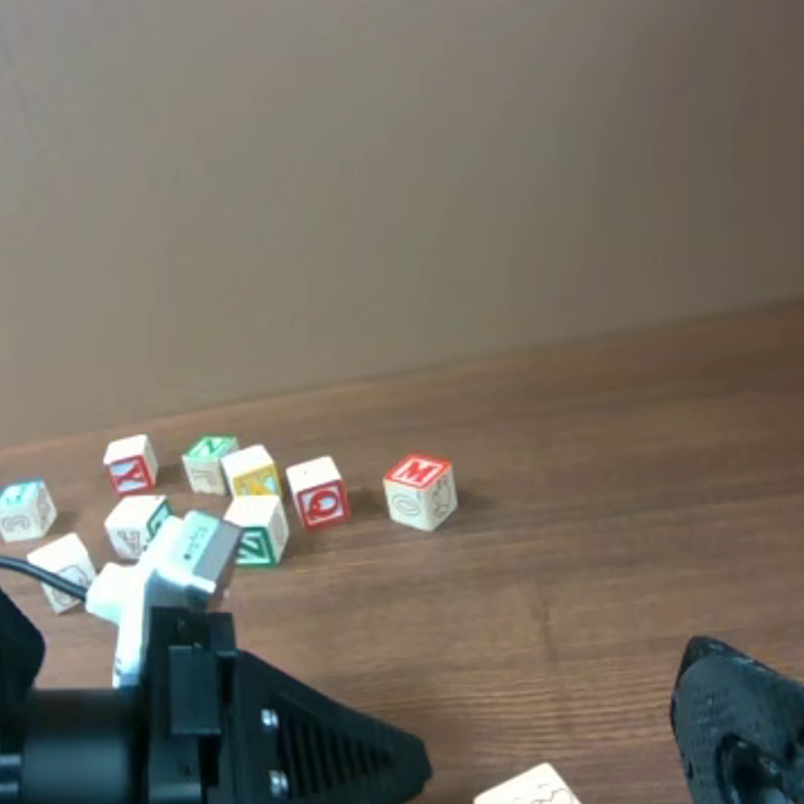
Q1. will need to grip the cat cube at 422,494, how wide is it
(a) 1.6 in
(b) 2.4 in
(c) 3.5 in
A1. a

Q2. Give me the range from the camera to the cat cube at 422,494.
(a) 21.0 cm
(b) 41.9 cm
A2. b

